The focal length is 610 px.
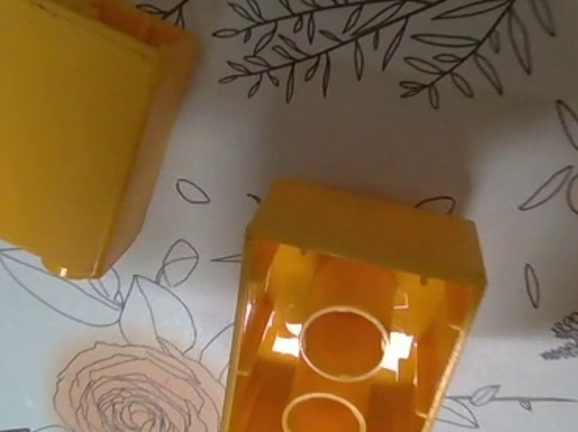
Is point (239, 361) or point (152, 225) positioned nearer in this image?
point (239, 361)

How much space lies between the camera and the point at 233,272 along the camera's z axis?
0.109m

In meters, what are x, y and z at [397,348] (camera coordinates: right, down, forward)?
(0.019, 0.023, 0.103)

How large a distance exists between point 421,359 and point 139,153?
5.2cm

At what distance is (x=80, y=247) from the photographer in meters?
0.095

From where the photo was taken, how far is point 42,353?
0.126 meters

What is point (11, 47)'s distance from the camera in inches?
3.30

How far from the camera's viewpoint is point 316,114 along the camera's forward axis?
9.5 cm

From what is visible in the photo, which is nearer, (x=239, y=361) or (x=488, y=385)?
(x=239, y=361)

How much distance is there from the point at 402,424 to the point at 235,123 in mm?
55

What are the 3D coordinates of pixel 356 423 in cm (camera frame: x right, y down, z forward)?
(1.1, 3.2, 9.2)

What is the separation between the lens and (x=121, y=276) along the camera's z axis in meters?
0.114

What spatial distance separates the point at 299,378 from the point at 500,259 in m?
0.038

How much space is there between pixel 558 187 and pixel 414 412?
0.135ft

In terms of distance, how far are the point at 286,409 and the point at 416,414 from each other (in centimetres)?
2.0

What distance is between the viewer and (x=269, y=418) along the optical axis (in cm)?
9.9

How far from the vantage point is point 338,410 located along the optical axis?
93mm

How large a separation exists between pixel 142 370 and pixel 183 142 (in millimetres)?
50

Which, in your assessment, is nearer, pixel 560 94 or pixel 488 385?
pixel 560 94

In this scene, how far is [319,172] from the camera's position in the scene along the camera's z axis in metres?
0.099

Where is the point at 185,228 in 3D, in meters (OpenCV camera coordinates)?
(-0.018, 0.002, 0.108)
